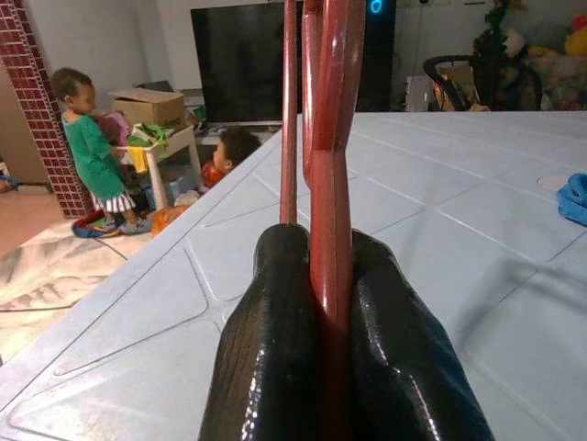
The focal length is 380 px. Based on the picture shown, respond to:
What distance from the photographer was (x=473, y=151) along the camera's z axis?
53.3cm

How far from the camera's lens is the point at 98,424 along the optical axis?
0.563ft

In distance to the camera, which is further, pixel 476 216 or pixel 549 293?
pixel 476 216

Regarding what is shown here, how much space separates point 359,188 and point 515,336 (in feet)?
0.784

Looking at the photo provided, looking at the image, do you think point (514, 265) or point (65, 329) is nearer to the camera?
point (65, 329)

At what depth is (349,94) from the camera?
0.080 meters

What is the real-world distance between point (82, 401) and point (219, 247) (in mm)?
153

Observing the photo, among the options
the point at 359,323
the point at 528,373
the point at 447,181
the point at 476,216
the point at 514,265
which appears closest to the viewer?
the point at 359,323

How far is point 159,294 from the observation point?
25.8 cm

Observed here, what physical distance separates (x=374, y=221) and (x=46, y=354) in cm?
26.4

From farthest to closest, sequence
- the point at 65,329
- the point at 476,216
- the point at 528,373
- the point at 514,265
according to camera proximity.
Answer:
the point at 476,216 → the point at 514,265 → the point at 65,329 → the point at 528,373

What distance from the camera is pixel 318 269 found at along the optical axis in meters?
0.069

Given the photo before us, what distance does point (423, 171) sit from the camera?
46.5cm

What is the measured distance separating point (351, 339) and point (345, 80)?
52 mm

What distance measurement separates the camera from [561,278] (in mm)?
260

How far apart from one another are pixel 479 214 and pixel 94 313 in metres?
0.329

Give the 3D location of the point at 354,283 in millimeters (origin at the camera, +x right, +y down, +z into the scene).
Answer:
(10, 12, 69)

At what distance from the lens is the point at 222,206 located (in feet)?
1.287

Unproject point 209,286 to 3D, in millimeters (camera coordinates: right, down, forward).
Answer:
(-63, 48, 265)

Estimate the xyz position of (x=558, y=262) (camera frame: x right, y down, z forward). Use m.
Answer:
(0.193, 0.032, 0.279)

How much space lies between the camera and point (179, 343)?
217 millimetres

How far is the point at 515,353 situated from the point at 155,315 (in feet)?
0.697

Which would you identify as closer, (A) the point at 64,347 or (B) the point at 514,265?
(A) the point at 64,347
